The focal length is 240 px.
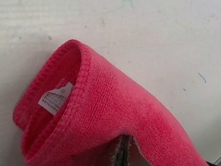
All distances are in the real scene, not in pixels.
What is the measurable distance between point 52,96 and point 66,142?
0.038 metres

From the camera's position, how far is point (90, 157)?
0.133 meters

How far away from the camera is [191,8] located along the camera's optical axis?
286 mm

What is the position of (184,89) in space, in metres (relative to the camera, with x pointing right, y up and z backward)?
(0.090, -0.008, -0.279)

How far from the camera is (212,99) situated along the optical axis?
323 mm

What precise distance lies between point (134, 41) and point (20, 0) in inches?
4.07

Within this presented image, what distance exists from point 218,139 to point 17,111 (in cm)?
29.7

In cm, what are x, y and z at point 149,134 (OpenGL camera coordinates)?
(2.5, -3.3, -14.7)

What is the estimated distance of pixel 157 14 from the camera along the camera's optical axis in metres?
0.245

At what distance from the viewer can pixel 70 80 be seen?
0.156 meters

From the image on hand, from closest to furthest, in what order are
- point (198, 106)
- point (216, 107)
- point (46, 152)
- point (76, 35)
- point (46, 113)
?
1. point (46, 152)
2. point (46, 113)
3. point (76, 35)
4. point (198, 106)
5. point (216, 107)

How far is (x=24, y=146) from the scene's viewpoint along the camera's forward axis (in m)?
0.145

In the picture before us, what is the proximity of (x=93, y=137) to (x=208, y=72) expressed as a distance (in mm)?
240

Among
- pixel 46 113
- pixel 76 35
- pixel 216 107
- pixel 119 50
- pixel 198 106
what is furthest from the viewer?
pixel 216 107

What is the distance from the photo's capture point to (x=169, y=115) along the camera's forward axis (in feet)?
0.539

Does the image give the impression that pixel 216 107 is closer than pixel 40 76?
No

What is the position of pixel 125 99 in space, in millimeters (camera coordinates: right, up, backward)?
(9, -10, -141)

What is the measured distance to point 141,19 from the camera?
231mm

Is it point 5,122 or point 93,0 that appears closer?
point 5,122

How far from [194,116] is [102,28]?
171 mm

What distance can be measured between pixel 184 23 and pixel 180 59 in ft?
0.141

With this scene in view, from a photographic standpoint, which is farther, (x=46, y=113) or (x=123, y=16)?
(x=123, y=16)

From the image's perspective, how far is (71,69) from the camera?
6.22 inches
